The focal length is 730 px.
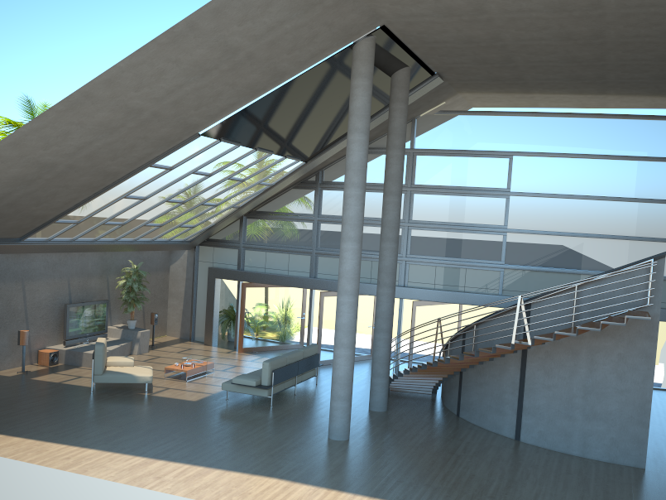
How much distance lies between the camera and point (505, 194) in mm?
17886

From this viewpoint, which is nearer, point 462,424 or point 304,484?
point 304,484

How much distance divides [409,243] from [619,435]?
7.74 metres

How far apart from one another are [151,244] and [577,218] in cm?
1081

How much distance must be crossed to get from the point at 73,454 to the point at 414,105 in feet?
35.8

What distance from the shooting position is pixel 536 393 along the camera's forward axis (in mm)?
13116

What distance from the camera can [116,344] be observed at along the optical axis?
60.8 feet

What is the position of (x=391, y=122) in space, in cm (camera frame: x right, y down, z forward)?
(117, -252, 1469)

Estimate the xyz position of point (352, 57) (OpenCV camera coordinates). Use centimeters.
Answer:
(33, -337, 1300)

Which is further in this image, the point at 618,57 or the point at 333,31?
the point at 618,57

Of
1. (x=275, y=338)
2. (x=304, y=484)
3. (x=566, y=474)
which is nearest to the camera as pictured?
(x=304, y=484)

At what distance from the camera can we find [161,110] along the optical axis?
1197 cm

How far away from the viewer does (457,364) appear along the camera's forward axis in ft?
45.0

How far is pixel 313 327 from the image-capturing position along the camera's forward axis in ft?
86.5

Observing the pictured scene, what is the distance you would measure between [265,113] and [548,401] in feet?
24.2

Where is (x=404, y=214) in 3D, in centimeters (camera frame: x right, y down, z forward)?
(183, -89, 1873)

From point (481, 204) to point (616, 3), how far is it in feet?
25.9

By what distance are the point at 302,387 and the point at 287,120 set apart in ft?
19.7

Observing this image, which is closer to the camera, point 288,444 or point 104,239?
point 288,444

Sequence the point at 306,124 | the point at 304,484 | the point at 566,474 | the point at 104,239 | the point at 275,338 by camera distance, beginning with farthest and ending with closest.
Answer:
1. the point at 275,338
2. the point at 104,239
3. the point at 306,124
4. the point at 566,474
5. the point at 304,484

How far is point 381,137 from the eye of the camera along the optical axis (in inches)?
746

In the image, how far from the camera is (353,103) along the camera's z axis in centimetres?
1252

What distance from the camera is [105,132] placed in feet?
39.1
